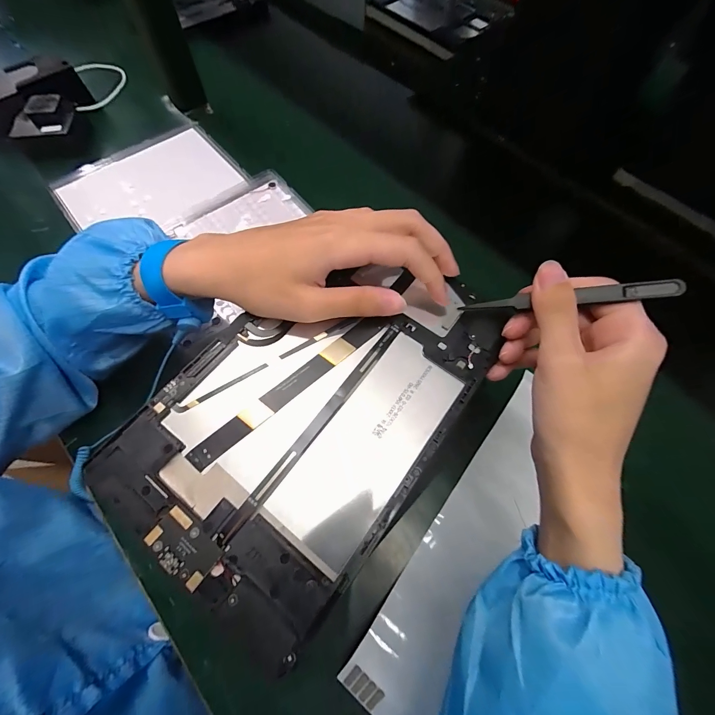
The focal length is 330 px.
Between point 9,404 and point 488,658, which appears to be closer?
point 488,658

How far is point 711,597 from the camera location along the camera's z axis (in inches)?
12.36

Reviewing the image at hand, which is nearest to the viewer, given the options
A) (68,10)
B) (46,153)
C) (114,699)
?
(114,699)

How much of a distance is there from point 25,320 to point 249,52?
70.1cm

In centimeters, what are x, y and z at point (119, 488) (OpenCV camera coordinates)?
(-12.8, 7.0, 17.7)

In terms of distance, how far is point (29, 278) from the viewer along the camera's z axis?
0.275 metres

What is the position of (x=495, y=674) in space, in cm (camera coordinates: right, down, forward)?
(7.3, 16.7, 17.3)

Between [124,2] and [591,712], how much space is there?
1.116 m

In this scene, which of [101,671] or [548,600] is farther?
[101,671]

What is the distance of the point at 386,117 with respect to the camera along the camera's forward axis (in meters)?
0.599

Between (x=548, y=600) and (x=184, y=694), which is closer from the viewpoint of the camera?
(x=548, y=600)

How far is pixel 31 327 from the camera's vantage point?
0.883ft

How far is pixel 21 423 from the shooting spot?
27.2cm

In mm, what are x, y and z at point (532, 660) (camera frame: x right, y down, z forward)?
(85, 148, 161)

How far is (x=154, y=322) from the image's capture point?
25.4 cm

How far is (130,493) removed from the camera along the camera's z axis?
0.579 feet

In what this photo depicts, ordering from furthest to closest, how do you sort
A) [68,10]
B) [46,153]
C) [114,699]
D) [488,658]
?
[68,10] → [46,153] → [114,699] → [488,658]

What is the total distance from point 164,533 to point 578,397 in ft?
0.733

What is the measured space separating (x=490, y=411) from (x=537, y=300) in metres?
0.176

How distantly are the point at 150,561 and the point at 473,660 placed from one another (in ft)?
0.843

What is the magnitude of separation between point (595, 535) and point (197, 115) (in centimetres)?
70.1

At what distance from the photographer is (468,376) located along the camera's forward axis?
8.20 inches

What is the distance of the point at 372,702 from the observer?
244mm
